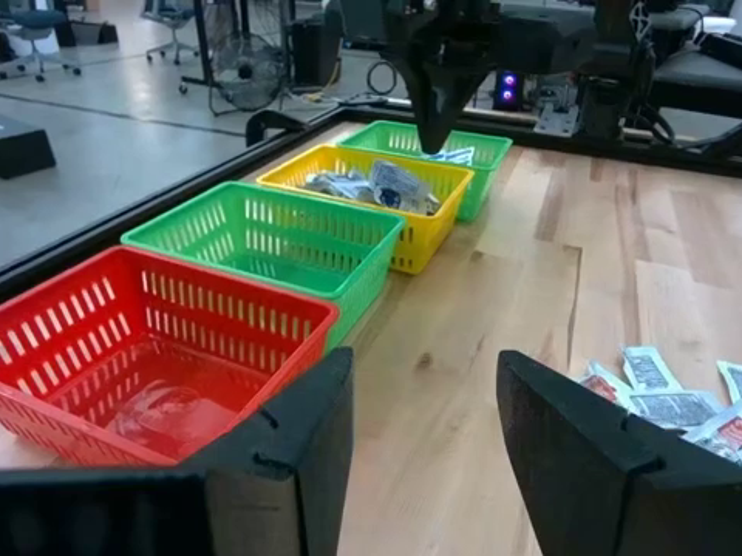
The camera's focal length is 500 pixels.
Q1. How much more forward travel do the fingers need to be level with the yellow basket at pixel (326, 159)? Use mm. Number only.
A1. 436

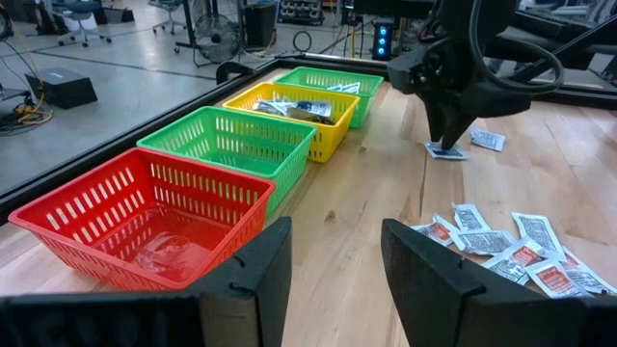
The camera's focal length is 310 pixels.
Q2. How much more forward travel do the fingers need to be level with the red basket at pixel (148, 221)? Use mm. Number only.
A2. 178

